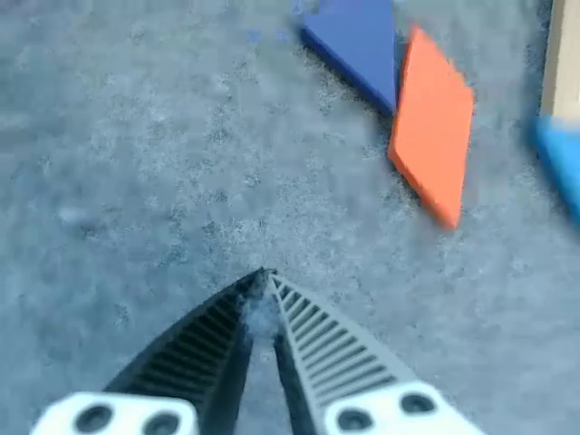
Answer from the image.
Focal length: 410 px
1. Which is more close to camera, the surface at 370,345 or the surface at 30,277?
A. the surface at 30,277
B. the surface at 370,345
B
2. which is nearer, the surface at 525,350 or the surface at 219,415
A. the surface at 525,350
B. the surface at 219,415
B
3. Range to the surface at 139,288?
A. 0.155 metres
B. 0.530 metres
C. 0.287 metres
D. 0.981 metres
A
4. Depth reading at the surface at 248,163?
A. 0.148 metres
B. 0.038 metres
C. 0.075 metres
A
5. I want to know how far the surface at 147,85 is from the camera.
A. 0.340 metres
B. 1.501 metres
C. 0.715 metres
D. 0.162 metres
D
